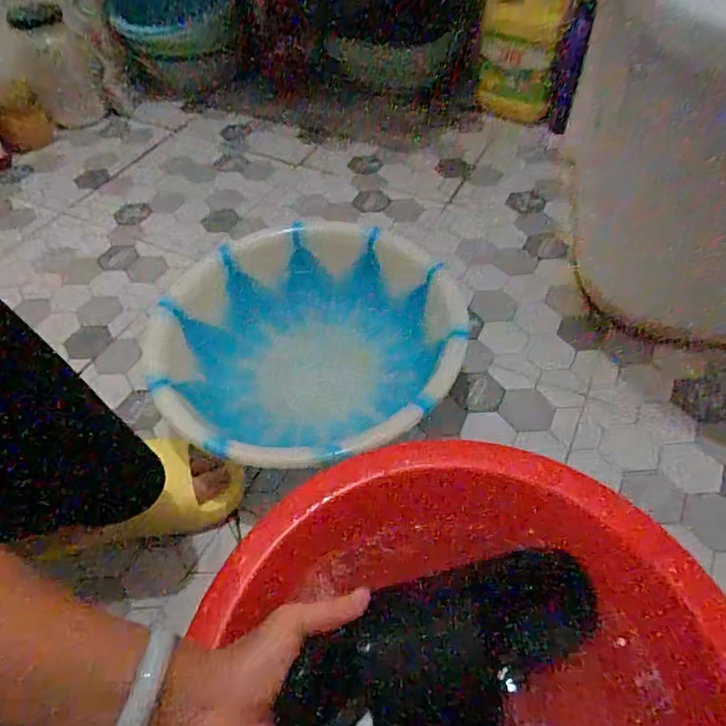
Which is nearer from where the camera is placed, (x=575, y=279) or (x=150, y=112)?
(x=575, y=279)

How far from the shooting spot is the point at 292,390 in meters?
0.655

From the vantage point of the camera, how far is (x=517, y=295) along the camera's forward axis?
2.474 feet

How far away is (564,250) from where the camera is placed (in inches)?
31.56

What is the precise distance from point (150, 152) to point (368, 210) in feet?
1.503

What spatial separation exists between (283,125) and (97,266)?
428 mm

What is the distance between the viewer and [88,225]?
0.917m

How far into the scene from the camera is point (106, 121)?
1.037 meters

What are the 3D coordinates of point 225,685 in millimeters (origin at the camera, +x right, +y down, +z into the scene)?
(-79, 185, 300)

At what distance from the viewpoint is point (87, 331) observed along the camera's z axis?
0.756m

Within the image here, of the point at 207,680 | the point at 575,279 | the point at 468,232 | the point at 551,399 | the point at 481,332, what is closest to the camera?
the point at 207,680

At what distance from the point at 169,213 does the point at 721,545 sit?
909mm

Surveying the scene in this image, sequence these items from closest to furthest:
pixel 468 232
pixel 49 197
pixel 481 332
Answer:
pixel 481 332 < pixel 468 232 < pixel 49 197

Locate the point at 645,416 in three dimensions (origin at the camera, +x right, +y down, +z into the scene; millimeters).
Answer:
(332, 63, 616)

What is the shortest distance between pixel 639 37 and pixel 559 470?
755 millimetres

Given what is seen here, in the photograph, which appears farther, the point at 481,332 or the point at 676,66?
the point at 676,66

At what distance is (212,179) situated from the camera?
0.971 metres

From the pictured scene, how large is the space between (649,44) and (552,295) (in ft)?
1.442

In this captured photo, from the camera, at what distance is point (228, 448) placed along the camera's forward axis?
489 mm

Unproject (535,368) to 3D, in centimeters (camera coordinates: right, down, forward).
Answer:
(22.0, 0.7, 66.8)

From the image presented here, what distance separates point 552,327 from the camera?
0.722m

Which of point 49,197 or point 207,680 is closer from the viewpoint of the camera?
point 207,680

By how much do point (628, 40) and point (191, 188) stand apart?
0.773 m
